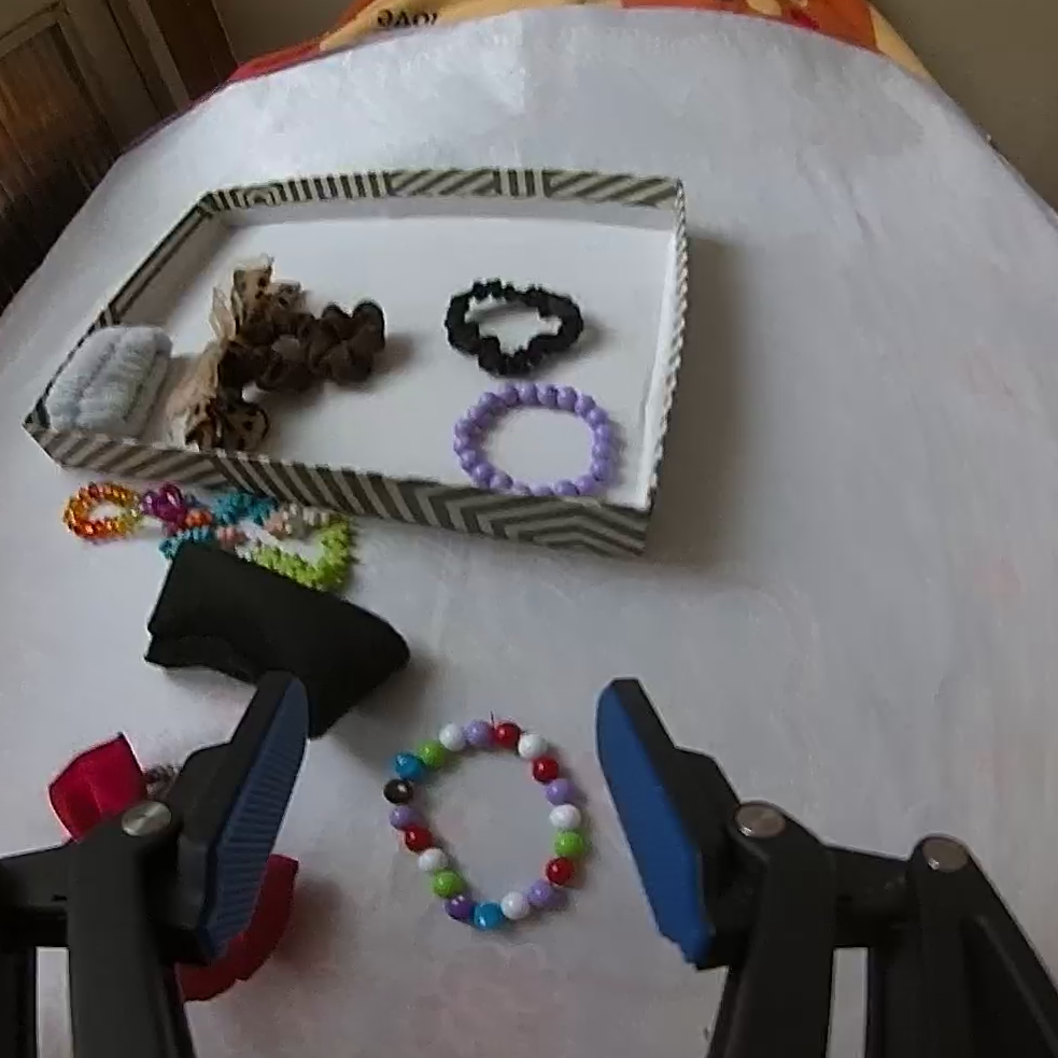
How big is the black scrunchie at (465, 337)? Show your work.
Actual size ≈ 6.6 cm
Edge pixels: (444, 323), (578, 337)
Size in pixels = √((578 - 444)² + (337 - 323)²) = 135 px
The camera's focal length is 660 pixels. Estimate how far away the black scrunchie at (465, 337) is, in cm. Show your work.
Distance = focal length × actual size / size in pixels = 660 × 6.6 / 135 = 32.3 cm
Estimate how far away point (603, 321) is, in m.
0.315
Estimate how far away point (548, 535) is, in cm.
24.6
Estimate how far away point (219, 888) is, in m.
0.068
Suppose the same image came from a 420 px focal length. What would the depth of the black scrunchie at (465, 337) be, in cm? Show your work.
Distance = focal length × actual size / size in pixels = 420 × 6.6 / 135 = 20.5 cm
